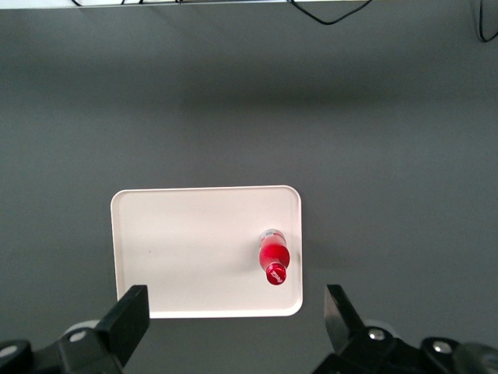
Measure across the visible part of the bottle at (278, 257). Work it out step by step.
Real span ≈ 4.8 cm
Edges: (259, 257), (289, 257)
Span in pixels = 289 − 259 = 30 px
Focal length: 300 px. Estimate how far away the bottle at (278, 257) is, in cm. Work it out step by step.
Distance from the camera = focal length × real span ÷ span in pixels = 300 × 4.8 ÷ 30 = 48.0 cm
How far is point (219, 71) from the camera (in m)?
0.595
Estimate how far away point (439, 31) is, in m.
0.585
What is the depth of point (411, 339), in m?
0.626
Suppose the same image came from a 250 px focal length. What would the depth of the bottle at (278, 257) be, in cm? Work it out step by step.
Distance from the camera = focal length × real span ÷ span in pixels = 250 × 4.8 ÷ 30 = 40.0 cm
